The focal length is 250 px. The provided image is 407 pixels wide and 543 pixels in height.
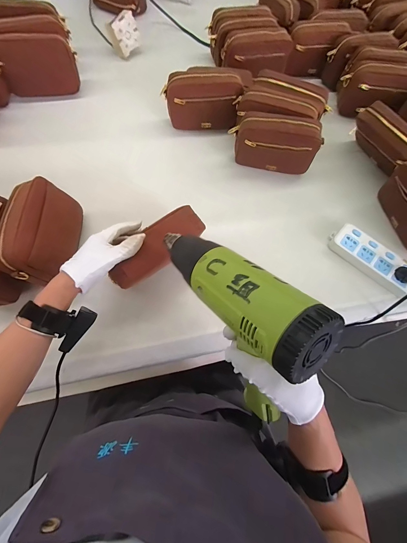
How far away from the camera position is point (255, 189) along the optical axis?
2.211 ft

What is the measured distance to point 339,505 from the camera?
1.006ft

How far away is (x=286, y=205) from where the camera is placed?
653mm

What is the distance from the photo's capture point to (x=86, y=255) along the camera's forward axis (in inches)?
15.37

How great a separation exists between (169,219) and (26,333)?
0.268 meters

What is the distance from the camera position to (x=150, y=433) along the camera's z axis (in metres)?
0.268

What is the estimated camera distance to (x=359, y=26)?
74.6 cm

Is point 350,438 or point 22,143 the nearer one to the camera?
point 22,143

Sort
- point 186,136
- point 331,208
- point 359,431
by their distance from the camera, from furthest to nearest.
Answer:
point 359,431 → point 186,136 → point 331,208

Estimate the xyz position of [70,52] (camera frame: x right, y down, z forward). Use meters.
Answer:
(-0.354, -0.581, 0.668)

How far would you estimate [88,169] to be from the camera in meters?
0.621

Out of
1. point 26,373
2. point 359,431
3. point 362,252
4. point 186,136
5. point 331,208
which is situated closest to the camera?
point 26,373

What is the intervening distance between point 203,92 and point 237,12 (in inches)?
13.63

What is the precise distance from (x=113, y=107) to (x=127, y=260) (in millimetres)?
491

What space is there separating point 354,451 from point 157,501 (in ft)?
4.444

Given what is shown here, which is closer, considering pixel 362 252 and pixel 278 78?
pixel 362 252

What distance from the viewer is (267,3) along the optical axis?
0.760 meters

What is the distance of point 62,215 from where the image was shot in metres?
0.492

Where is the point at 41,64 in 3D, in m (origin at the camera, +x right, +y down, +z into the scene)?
(-0.428, -0.548, 0.667)

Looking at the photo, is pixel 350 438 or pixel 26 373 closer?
pixel 26 373

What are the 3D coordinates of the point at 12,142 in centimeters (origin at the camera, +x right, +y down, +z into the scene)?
(-48.9, -33.1, 64.5)

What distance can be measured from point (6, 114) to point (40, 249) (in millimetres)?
536

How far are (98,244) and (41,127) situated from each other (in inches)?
19.70
